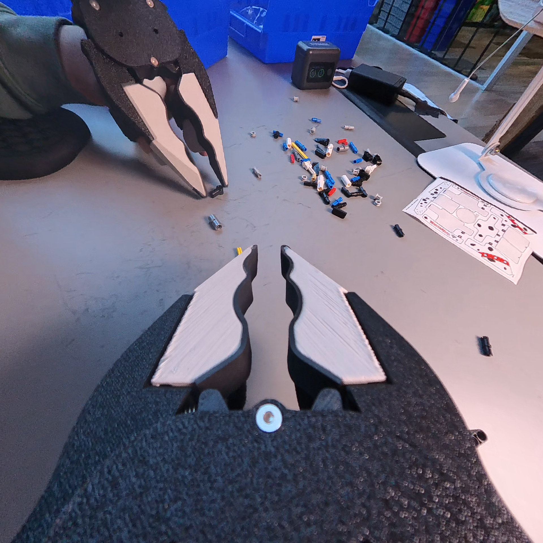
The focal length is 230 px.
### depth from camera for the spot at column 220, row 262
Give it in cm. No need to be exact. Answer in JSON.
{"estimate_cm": 21}

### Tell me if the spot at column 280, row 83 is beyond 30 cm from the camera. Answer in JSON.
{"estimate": true}

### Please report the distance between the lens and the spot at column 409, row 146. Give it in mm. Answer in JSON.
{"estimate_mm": 369}

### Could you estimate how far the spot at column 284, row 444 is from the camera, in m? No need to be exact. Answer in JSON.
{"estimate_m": 0.05}

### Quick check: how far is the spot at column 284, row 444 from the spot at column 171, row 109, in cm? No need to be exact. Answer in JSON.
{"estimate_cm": 30}

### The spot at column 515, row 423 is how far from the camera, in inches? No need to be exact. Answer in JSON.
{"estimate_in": 6}

